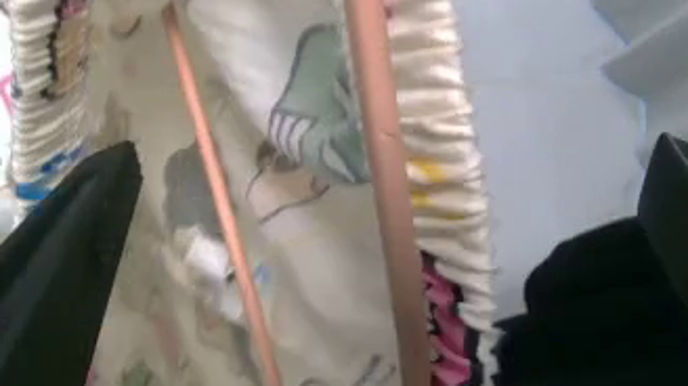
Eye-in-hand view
nearer the camera? pixel (561, 349) or pixel (569, 154)
Return JSON. Answer: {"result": "pixel (561, 349)"}
How far back from the lens is pixel (487, 66)? Measure in m. Return JSON. Answer: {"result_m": 1.47}
Distance of pixel (523, 59) from the lens? Measure in m. Return JSON. Answer: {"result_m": 1.51}
Please determine how far apart pixel (569, 68) and pixel (487, 66) are. Measure in m. Return JSON. Answer: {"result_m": 0.23}
distance from camera to pixel (569, 68)? Measure in m. Return JSON. Answer: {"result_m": 1.56}
